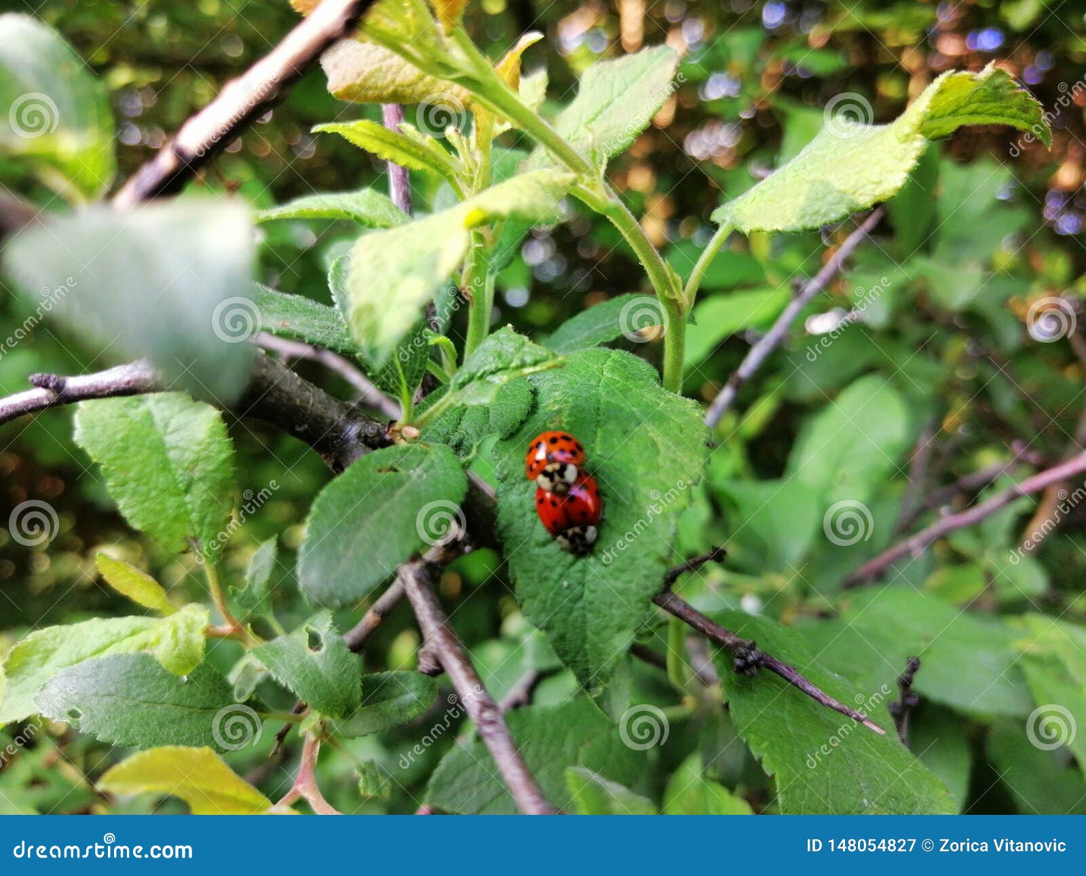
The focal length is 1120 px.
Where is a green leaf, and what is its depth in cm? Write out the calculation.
Location: (632, 492)
Edge pixels: (577, 675), (622, 352)
Size in pixels = sqrt((622 - 577)^2 + (675 - 352)^2) = 326 px
Physical size: about 2.6 cm
Distance from the camera = focal length * physical size / size in pixels = 1120 * 2.6 / 326 = 8.9 cm
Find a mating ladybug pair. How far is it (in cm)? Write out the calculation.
Location: (564, 490)
Edge pixels: (546, 432), (584, 555)
Size in pixels = sqrt((584 - 546)^2 + (555 - 432)^2) = 129 px
Physical size: about 1.0 cm
Distance from the camera = focal length * physical size / size in pixels = 1120 * 1.0 / 129 = 8.7 cm
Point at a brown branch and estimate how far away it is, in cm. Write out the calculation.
Location: (470, 689)
Edge pixels: (405, 563), (537, 813)
Size in pixels = sqrt((537 - 405)^2 + (813 - 563)^2) = 283 px
Physical size: about 2.2 cm
Distance from the camera = focal length * physical size / size in pixels = 1120 * 2.2 / 283 = 8.7 cm
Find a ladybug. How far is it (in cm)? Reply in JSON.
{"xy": [571, 514], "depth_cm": 8.7}
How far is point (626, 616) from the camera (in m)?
0.09
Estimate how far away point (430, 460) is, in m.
0.09
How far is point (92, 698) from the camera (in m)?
0.09
